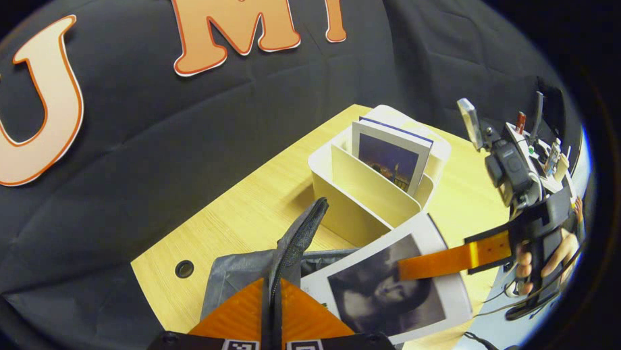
> Work out how far the schoolbag located at (233, 270) is from the camera's viewpoint.
Roughly 0.382 m from the viewpoint.
> From the camera, how far is the blue-covered book located at (392, 158)?
I'd say 0.414 m.
> is the surface at (397, 88) more distant from the lens than the wooden table located at (240, 216)
(Y/N)
Y
> Is the surface at (198, 294) set back farther from the camera than the surface at (289, 69)? (Y/N)
N
> how far apart the surface at (397, 88) and the surface at (337, 43)
I get 0.677 m.
